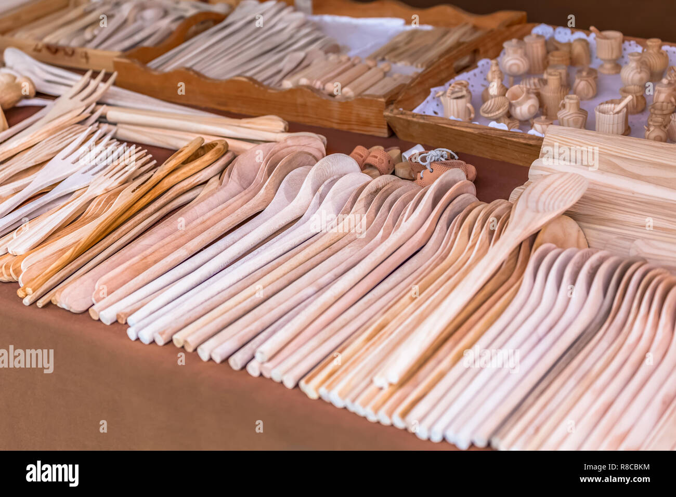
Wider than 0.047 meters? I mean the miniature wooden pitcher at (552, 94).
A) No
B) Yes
A
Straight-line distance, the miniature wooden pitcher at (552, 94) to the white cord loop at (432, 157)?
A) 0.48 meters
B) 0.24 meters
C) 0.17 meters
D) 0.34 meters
B
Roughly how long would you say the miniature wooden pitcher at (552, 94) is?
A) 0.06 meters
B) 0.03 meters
A
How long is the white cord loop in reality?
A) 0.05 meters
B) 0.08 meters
A
